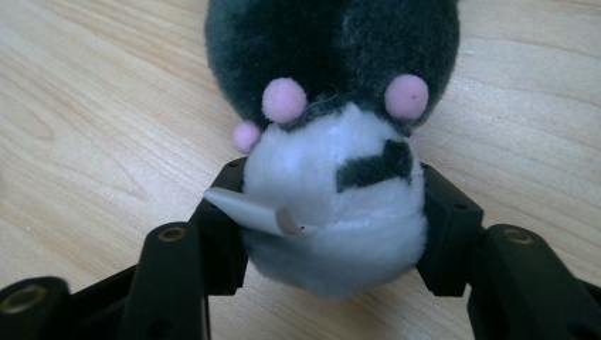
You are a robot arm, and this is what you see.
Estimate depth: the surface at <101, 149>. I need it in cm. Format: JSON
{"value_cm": 12.9}
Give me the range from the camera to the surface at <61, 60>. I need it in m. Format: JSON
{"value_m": 0.130}
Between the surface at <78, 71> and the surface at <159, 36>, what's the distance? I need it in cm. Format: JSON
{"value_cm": 3.9}
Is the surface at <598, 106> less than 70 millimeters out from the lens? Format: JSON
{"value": false}
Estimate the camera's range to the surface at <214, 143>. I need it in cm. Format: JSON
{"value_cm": 12.3}
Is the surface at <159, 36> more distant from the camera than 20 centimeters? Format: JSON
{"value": false}
